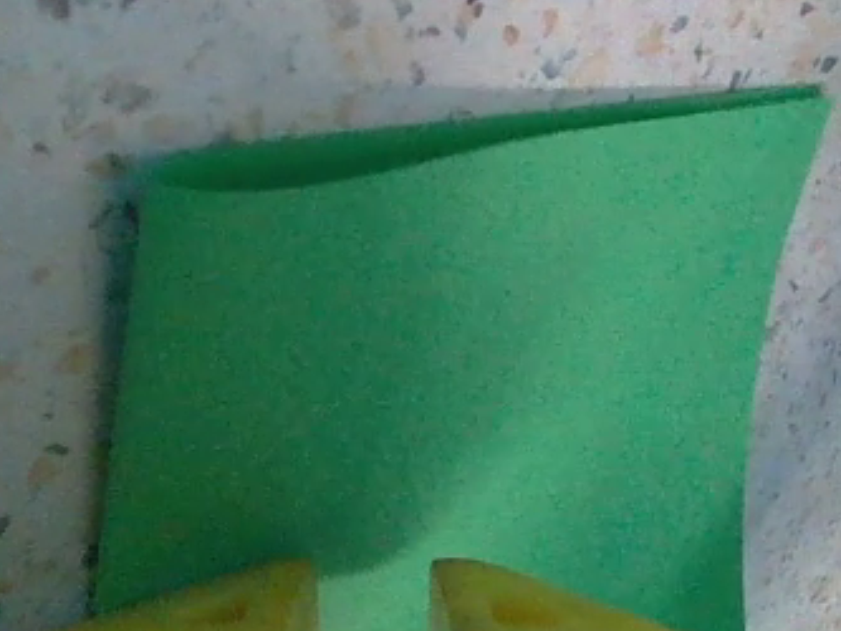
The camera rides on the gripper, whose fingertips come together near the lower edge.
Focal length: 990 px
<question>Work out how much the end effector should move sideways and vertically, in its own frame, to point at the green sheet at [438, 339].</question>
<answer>right 0.3in; up 1.0in</answer>
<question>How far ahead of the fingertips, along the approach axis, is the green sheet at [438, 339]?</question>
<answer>0.4in</answer>
